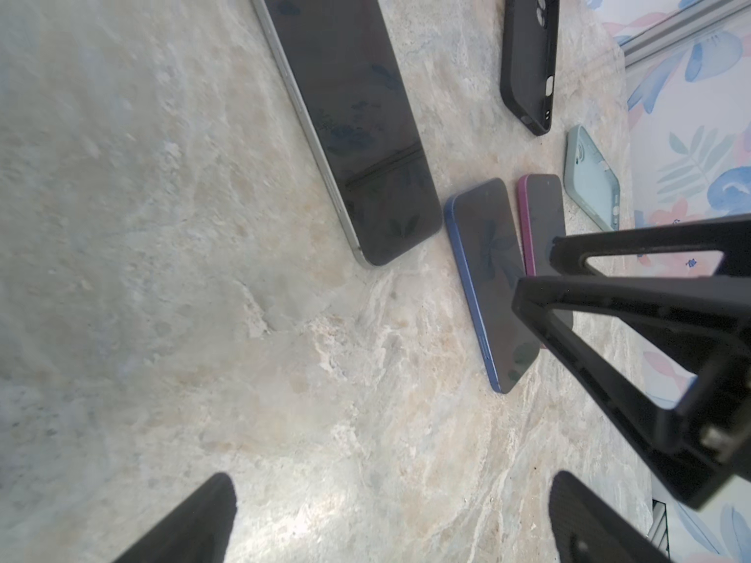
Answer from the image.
Considering only the image's vertical axis, the way the black case seen at (528, 60) lies from the pale green case seen at (592, 177) is up.
As viewed by the camera, the pale green case seen at (592, 177) sits, relative to the gripper fingers, on the right.
In image coordinates, the gripper lies on the following side of the black case seen at (528, 60): left.
